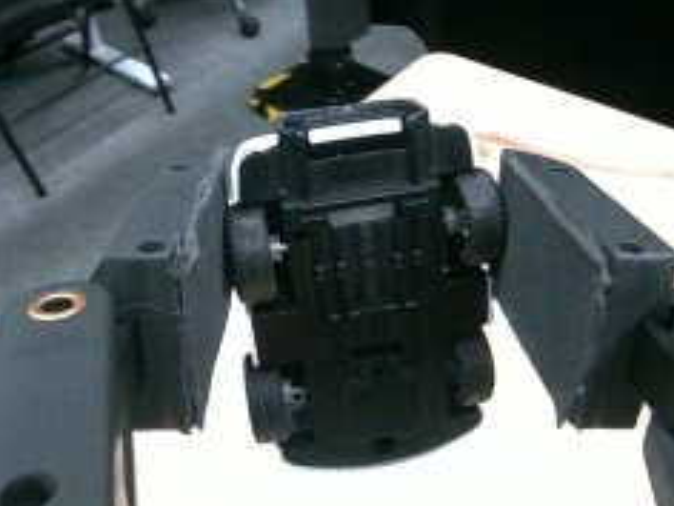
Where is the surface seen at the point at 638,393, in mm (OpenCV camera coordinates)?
(41, 19, 87)

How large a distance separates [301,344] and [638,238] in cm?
5.8

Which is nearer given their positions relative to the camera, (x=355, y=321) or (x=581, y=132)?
(x=355, y=321)

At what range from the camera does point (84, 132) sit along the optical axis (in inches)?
63.60

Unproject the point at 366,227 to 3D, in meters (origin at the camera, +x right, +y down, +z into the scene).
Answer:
(0.005, -0.004, 0.105)

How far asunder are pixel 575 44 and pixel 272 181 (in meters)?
0.982

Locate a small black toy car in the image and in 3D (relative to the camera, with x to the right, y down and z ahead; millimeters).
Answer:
(366, 295), at (5, 7, 111)

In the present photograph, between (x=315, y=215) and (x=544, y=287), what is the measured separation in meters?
0.038

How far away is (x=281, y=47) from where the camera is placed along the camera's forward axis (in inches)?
72.92

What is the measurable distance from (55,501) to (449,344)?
0.081 metres

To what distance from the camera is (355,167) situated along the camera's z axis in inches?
4.21

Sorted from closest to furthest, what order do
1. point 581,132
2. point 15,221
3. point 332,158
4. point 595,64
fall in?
1. point 332,158
2. point 581,132
3. point 595,64
4. point 15,221

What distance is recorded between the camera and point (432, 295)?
0.113 metres

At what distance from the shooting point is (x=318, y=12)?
1382mm

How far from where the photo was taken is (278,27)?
1.933m

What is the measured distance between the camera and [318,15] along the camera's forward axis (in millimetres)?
1387

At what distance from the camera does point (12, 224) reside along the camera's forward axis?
1405 mm

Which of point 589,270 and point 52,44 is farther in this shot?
point 52,44
